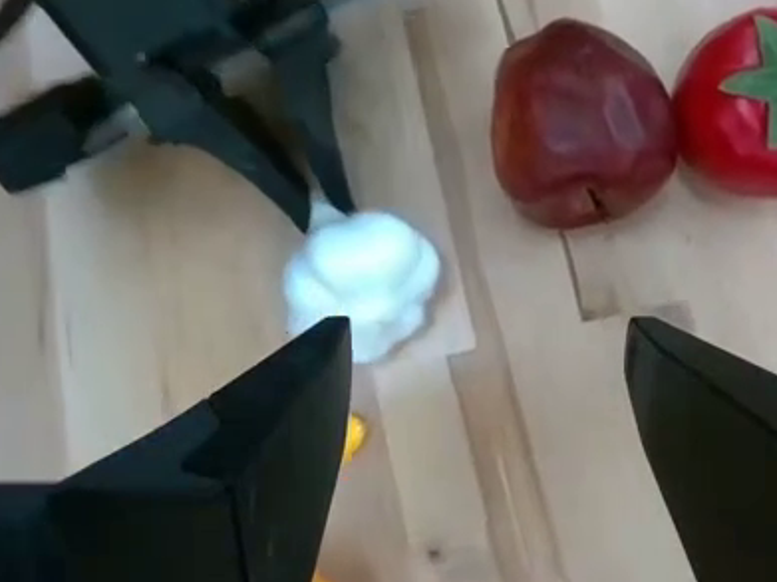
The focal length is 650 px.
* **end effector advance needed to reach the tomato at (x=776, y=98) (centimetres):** 11.7
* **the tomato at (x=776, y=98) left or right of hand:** right
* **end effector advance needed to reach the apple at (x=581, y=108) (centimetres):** 12.3
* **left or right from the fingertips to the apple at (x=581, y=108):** right
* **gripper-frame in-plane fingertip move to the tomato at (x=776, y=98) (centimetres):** right 9.7, up 2.6
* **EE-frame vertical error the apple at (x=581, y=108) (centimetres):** up 2.1
